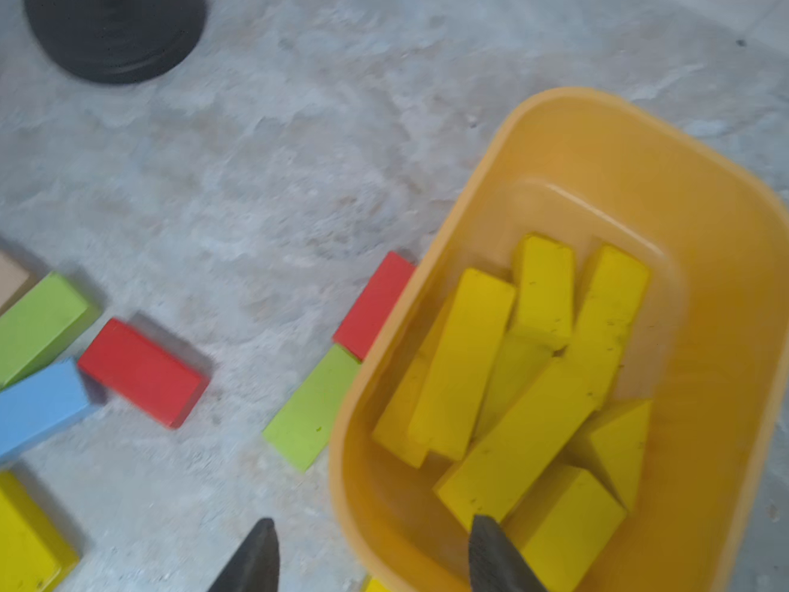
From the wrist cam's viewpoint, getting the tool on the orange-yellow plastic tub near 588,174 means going up.
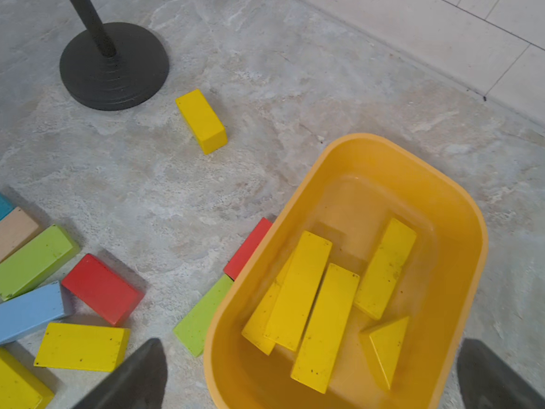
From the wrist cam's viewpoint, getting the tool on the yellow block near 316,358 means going down.
